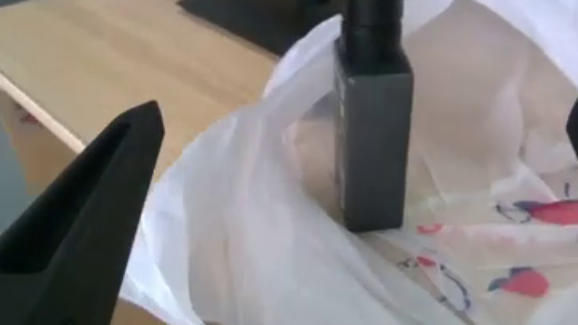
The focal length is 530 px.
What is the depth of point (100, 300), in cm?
8.7
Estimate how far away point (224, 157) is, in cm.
25.2
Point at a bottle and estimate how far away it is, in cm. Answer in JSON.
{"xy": [372, 112], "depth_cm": 26.6}
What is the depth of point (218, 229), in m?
0.23
